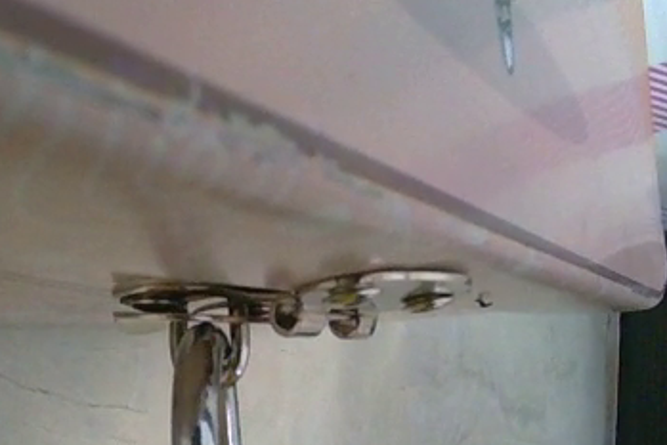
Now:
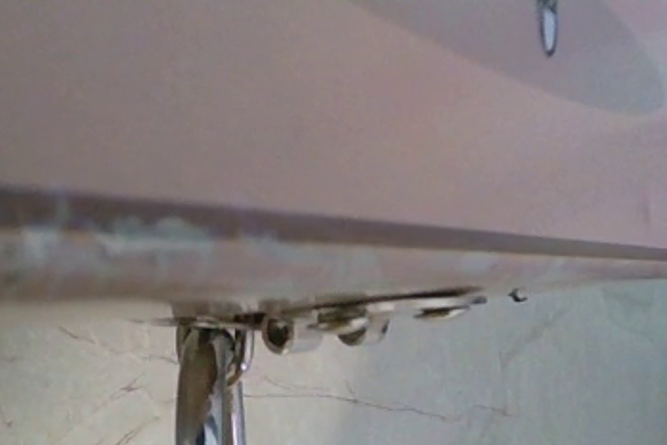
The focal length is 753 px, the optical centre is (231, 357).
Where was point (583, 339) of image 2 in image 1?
out of view
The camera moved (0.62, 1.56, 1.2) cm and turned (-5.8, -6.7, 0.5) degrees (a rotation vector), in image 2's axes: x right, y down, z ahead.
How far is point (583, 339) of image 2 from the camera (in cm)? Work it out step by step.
In image 1: out of view, so can't triangulate
Depth ≈ 32.7 cm
